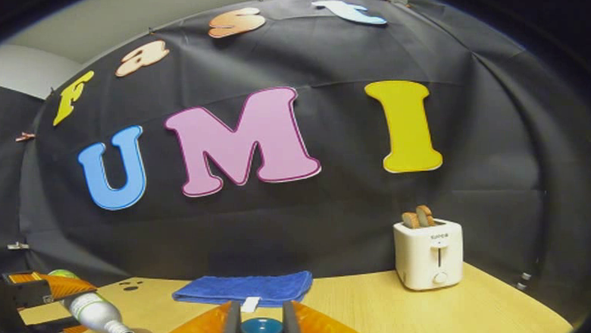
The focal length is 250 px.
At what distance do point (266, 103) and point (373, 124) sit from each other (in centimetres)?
24.6

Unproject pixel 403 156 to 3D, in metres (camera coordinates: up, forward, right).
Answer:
(0.040, 0.542, 0.248)

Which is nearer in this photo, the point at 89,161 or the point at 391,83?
the point at 391,83

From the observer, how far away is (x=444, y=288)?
0.388 metres

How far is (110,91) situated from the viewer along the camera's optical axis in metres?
0.664

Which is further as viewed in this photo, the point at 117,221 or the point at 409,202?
the point at 117,221

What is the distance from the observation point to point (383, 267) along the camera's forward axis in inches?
22.19

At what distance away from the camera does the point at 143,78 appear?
2.096 ft

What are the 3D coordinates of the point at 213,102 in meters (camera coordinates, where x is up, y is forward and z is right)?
(0.195, 0.599, -0.196)

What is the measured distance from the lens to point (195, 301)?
50.0cm

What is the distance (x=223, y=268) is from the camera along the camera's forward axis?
63.4 centimetres

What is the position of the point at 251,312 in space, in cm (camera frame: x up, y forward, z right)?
(-33.5, 42.1, -8.3)

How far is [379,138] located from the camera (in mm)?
548

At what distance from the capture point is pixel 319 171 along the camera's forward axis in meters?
0.571

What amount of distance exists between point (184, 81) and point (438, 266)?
77.9 cm

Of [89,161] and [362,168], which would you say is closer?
[362,168]

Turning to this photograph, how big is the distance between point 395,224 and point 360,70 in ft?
1.362

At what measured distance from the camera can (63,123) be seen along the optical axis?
69.3 centimetres

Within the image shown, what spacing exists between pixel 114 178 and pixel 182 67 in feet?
1.505

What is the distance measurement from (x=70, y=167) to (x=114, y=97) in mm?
386

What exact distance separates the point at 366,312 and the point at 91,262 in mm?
1052
